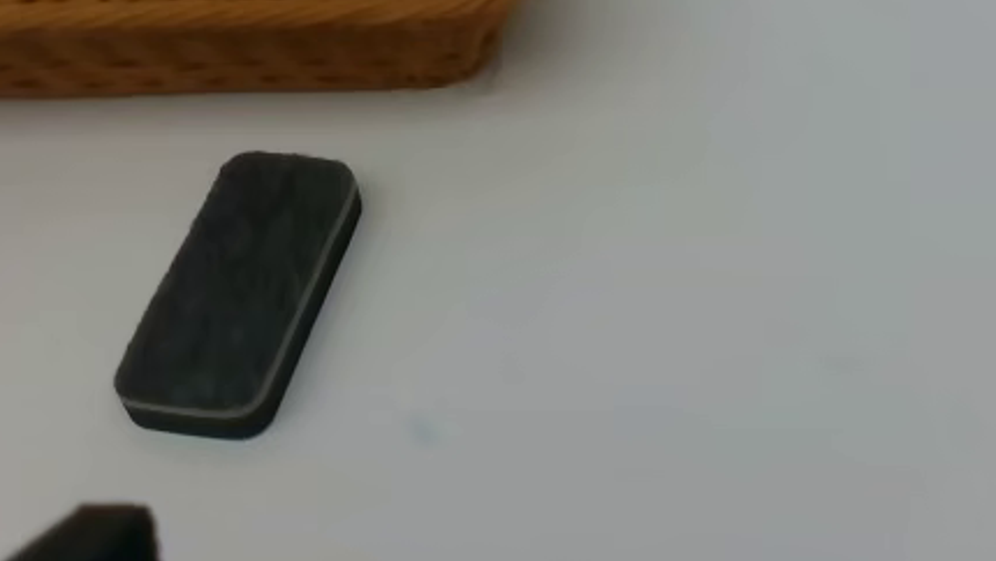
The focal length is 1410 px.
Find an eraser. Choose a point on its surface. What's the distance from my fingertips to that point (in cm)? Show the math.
Where the fingertips would meet: at (646, 554), depth ≈ 12.0 cm
Eraser: at (239, 290), depth ≈ 47.1 cm
Forward = object depth - fingertip depth = 47.1 - 12.0 = 35.1 cm
Right of the fingertips ≈ -12.8 cm
Down from the fingertips ≈ -0.1 cm
Distance = √(forward² + right² + down²) = √(35.1² + (-12.8)² + (-0.1)²) = 37.4 cm
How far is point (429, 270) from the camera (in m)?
0.495
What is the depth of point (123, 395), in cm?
44.2
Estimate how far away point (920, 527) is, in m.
0.416
